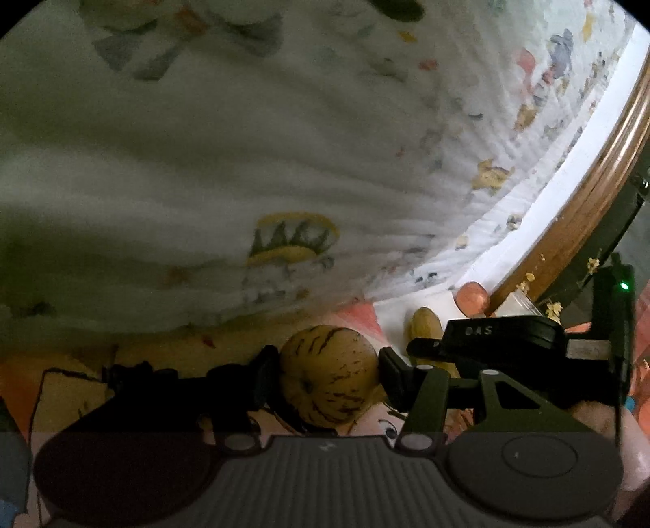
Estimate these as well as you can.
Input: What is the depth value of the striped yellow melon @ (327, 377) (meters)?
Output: Roughly 0.120 m
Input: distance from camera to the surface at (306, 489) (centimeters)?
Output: Roughly 4.5 cm
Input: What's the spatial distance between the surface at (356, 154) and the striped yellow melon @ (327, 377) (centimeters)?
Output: Roughly 8.6 cm
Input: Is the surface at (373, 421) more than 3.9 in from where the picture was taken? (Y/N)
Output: Y
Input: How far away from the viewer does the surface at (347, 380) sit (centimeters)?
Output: Roughly 12.0 cm
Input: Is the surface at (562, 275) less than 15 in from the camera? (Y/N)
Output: N
